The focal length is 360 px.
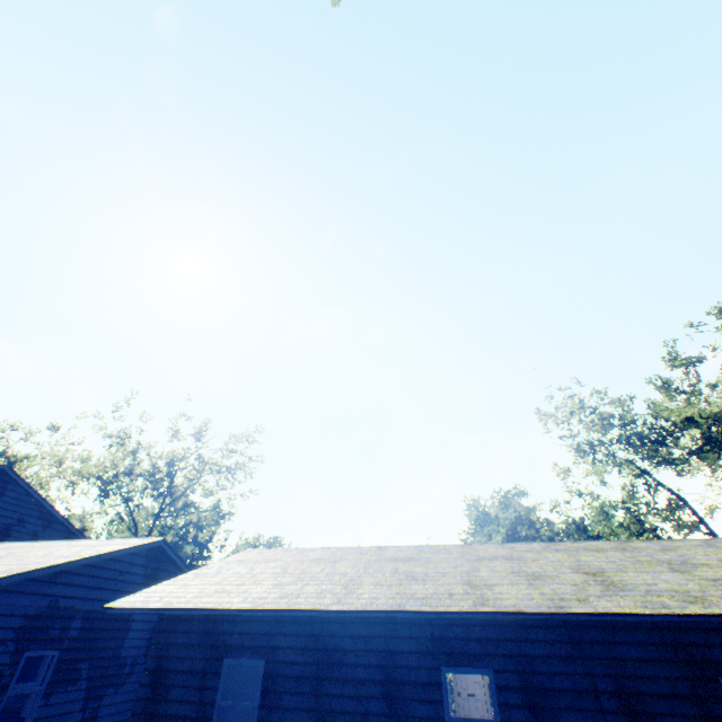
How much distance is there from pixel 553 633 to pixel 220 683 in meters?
7.42

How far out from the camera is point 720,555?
968 centimetres

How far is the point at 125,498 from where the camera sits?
123ft

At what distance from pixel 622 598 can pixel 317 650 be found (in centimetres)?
649

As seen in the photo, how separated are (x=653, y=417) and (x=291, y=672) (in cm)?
2497

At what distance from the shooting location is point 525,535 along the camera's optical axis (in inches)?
2746

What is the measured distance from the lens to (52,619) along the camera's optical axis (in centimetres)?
990

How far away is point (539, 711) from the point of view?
22.5 feet

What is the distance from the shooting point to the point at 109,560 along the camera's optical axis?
11.8m

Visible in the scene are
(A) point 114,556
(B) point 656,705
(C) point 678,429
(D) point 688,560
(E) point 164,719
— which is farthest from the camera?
(C) point 678,429

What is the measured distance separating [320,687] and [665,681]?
264 inches

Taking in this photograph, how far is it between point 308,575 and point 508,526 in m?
69.2

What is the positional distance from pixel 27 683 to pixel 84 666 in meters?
9.83

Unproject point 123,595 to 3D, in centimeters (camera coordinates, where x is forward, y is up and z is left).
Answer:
(1208, -783, 795)

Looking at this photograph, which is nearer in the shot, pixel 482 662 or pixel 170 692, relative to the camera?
pixel 482 662

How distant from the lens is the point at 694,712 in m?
6.44

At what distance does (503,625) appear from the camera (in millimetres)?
7727

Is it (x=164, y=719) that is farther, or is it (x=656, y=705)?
(x=164, y=719)

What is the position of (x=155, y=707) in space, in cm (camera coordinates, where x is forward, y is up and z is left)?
(825, -793, 471)

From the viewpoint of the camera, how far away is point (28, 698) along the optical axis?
51.3 feet

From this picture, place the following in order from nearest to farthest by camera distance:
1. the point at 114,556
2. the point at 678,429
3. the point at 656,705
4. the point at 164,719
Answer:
the point at 656,705 → the point at 164,719 → the point at 114,556 → the point at 678,429

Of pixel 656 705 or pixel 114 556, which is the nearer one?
pixel 656 705

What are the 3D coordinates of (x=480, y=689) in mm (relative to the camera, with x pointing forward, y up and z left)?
(15367, -13999, -5066)
